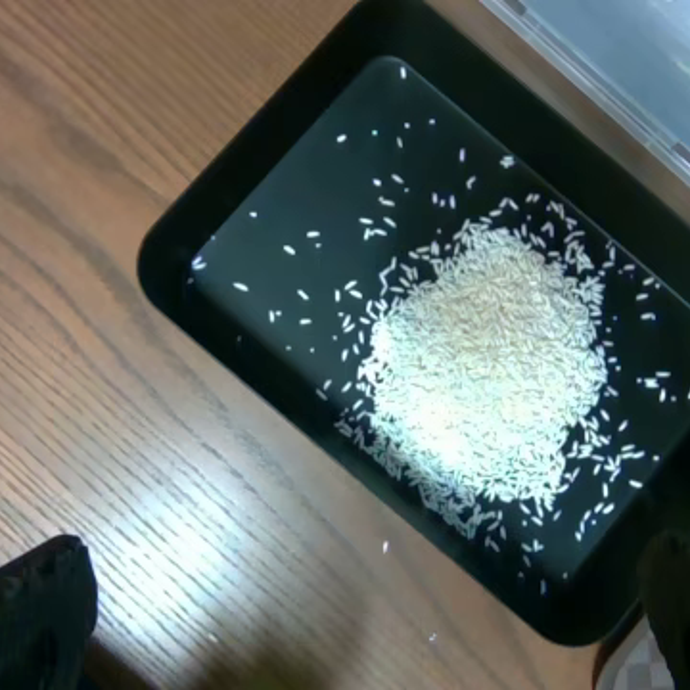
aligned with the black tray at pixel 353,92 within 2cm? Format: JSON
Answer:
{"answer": false}
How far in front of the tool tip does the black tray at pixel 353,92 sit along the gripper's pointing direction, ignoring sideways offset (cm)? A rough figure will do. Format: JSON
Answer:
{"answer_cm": 27}
